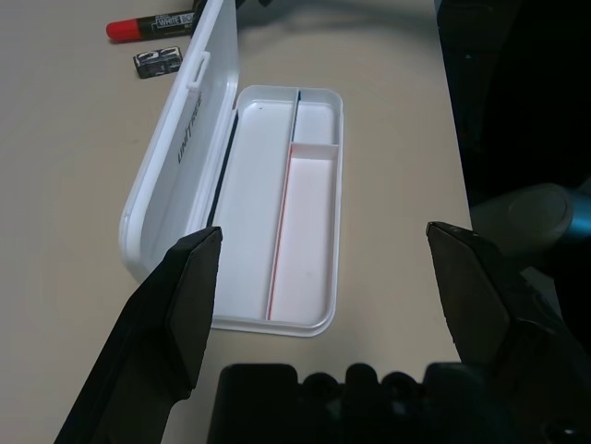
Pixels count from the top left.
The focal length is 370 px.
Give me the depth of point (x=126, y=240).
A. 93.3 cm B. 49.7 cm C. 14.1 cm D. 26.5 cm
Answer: C. 14.1 cm
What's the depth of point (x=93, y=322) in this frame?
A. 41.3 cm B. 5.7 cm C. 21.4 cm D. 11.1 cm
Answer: C. 21.4 cm
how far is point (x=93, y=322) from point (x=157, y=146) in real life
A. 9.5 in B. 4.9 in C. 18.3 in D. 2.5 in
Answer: B. 4.9 in
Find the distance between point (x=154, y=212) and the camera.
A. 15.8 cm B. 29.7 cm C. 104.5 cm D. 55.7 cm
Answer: A. 15.8 cm
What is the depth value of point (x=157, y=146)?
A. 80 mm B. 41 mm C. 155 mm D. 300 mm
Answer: C. 155 mm
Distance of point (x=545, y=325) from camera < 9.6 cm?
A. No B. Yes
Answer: B. Yes
